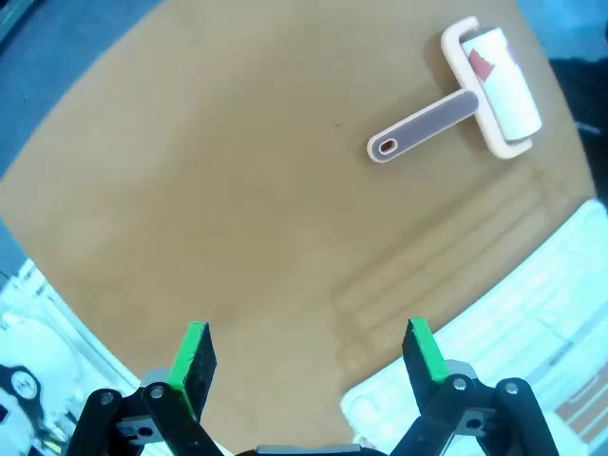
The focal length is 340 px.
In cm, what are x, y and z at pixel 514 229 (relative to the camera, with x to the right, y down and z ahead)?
(23.3, -0.4, 33.2)

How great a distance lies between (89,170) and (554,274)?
0.53m

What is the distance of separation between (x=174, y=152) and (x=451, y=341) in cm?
34.9

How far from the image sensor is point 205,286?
32.3cm

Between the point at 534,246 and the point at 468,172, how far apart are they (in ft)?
0.44

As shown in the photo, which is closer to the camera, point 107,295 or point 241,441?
point 107,295

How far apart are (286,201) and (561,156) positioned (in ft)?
1.05

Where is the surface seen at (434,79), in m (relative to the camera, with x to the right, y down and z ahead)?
(0.122, -0.143, 0.283)

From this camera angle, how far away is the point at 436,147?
30.2 centimetres

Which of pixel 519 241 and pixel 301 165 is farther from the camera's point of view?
pixel 519 241

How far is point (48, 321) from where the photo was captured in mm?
383

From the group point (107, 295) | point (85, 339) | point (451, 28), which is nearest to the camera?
point (451, 28)

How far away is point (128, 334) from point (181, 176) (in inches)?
7.31

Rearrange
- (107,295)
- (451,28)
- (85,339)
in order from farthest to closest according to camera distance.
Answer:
(85,339) > (107,295) > (451,28)

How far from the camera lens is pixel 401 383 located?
1.216 feet

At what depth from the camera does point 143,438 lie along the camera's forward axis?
0.280ft

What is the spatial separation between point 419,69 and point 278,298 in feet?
0.84

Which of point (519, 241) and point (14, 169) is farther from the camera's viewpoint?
point (519, 241)

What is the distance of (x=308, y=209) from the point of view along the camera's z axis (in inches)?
12.18

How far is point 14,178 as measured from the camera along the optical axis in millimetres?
270

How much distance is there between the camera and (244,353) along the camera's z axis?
34.8 cm

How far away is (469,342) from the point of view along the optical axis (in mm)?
355

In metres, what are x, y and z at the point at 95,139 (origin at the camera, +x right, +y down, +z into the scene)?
(-0.192, -0.087, 0.272)
